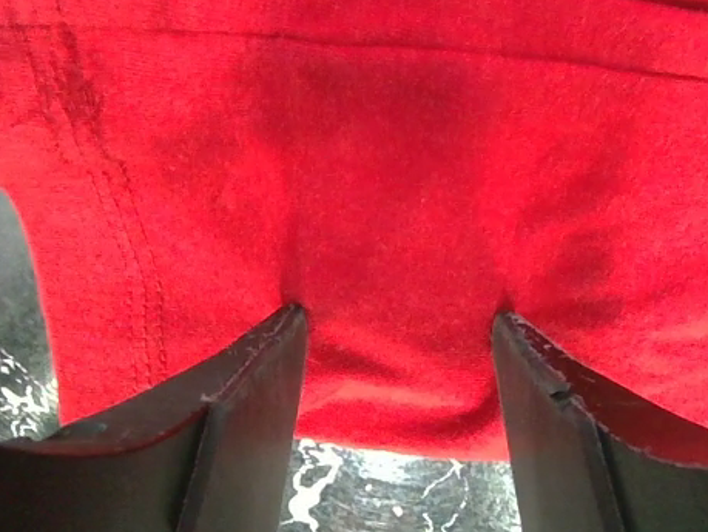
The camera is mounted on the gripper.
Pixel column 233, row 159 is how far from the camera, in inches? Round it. Approx. 5 inches.
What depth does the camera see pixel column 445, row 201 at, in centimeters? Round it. Approx. 13 centimeters.
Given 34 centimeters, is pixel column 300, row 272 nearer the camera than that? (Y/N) Y.
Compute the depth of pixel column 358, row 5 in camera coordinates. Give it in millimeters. Approx. 108 millimeters.
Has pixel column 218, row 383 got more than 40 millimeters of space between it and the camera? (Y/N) Y.
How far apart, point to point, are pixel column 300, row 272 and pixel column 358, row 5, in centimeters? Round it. Approx. 6 centimeters.
